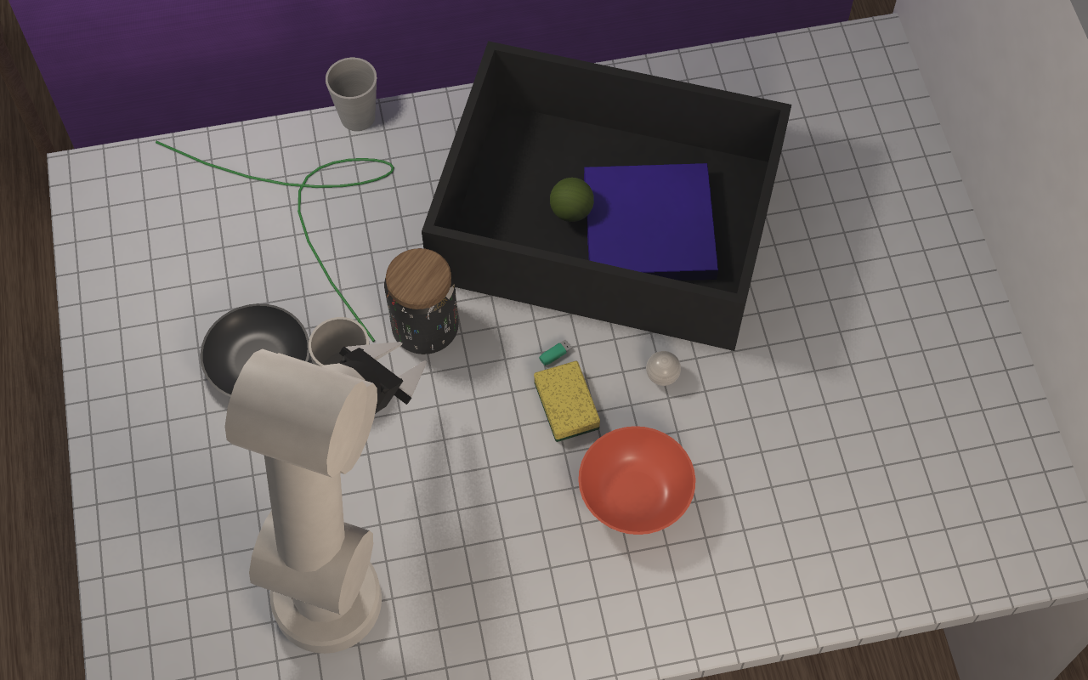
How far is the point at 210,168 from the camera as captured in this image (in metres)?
2.173

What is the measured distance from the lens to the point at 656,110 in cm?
213.8

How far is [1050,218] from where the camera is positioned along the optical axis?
1905mm

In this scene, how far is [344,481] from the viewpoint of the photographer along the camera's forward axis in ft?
6.434

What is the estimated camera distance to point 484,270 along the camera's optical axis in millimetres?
2030

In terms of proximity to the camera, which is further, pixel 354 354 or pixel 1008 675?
pixel 1008 675

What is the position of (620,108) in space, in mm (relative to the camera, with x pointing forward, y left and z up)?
(2154, -100, 305)

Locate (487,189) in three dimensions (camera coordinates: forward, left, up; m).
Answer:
(2.153, 0.074, 0.199)

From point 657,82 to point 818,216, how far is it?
276mm

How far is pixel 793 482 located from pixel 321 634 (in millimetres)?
585

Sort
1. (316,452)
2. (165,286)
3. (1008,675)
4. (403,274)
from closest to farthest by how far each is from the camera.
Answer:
(316,452), (403,274), (165,286), (1008,675)

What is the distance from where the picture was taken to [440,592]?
189.5cm

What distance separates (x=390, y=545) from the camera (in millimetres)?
1923

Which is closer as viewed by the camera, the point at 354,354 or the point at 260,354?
the point at 260,354

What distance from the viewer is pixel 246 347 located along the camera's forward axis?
2.042m

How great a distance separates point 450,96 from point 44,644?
3.635ft

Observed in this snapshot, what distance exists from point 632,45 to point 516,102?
39.1 centimetres
